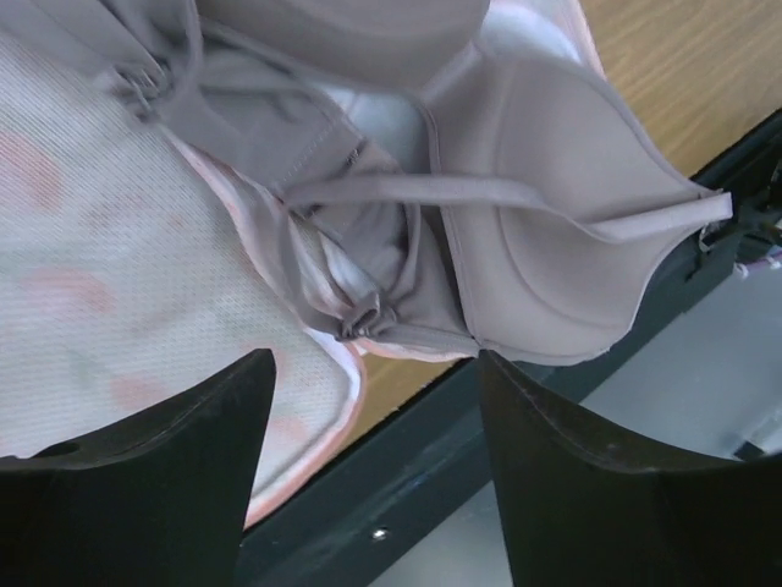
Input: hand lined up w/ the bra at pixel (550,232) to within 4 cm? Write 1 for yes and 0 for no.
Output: 0
